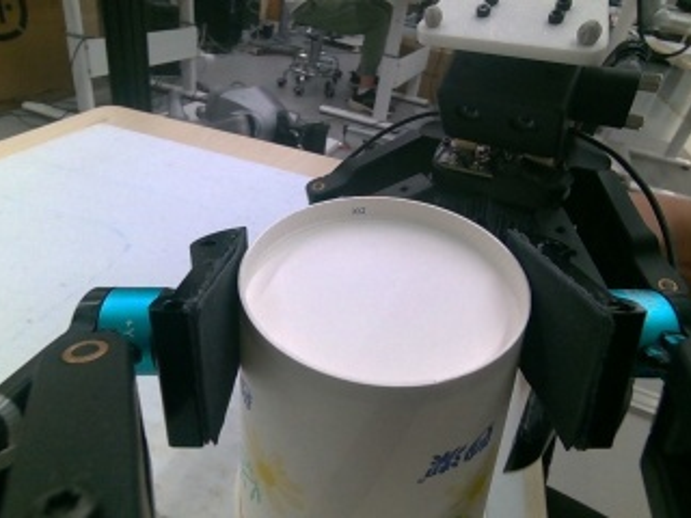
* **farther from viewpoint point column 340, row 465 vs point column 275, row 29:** point column 275, row 29
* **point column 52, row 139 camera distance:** 50.6 centimeters
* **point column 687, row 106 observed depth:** 324.0 centimeters
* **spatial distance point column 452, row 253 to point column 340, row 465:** 4.9 centimeters
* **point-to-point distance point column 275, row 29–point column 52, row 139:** 433.5 centimeters
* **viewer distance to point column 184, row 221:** 40.9 centimeters
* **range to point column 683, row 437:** 6.4 centimeters
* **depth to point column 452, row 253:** 10.3 centimeters
